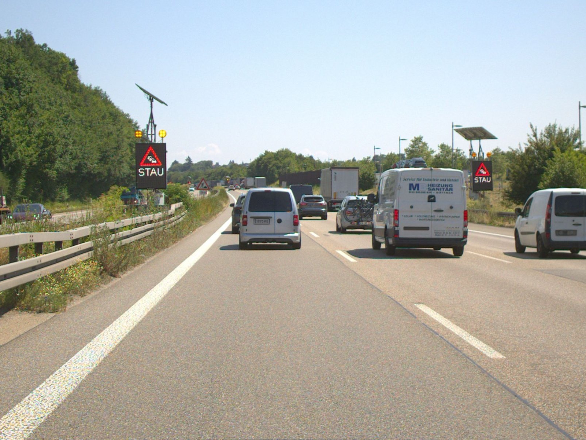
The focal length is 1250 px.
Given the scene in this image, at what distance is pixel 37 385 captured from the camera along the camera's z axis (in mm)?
10072

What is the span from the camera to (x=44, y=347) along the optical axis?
12533 millimetres

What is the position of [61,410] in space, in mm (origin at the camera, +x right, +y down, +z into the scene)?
(-1655, 1350, 8961)

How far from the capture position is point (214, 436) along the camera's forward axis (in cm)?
807

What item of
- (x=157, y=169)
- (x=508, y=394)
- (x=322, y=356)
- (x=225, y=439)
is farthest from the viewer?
(x=157, y=169)

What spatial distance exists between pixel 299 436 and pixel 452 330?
21.4 feet

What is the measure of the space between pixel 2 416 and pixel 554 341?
6723mm

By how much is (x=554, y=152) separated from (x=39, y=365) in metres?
71.0

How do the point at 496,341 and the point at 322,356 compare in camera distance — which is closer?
the point at 322,356

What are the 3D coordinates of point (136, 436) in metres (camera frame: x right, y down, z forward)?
(-1.00, 1.36, 7.96)

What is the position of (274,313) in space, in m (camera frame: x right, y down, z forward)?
(-0.24, 1.20, 16.31)

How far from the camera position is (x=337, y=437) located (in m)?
7.98

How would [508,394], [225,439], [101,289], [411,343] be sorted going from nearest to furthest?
[225,439] → [508,394] → [411,343] → [101,289]

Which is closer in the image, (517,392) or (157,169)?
(517,392)

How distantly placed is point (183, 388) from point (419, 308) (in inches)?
297

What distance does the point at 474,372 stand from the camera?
1097cm

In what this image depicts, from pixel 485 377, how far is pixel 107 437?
152 inches

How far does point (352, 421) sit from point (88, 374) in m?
3.03

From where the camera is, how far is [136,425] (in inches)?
328

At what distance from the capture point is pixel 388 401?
9.44 metres

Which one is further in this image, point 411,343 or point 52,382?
point 411,343

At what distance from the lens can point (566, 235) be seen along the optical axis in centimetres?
3081

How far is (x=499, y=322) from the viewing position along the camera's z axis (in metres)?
15.4
